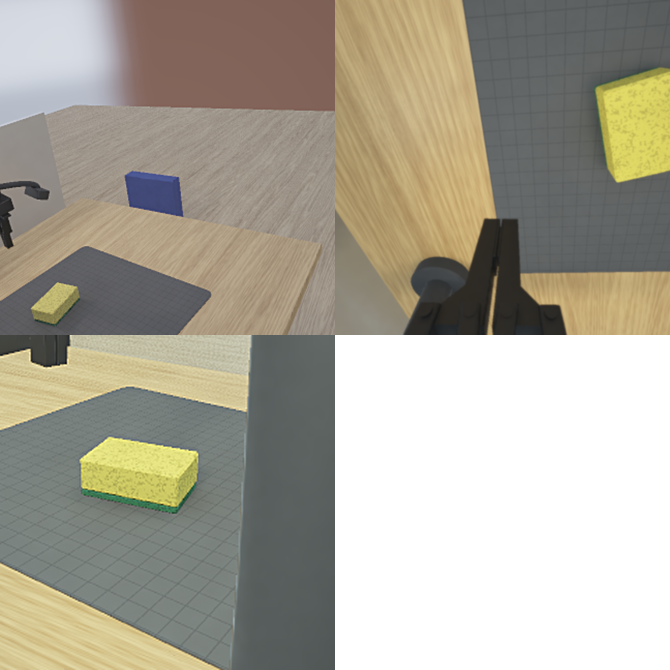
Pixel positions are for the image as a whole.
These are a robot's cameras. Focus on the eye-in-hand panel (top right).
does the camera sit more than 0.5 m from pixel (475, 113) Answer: No
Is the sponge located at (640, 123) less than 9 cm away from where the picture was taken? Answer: No
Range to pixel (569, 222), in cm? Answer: 29.5 cm
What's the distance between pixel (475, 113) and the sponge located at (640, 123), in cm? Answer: 16.3 cm
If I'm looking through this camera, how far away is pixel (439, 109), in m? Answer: 0.248 m
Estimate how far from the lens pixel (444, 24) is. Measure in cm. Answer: 21.1 cm
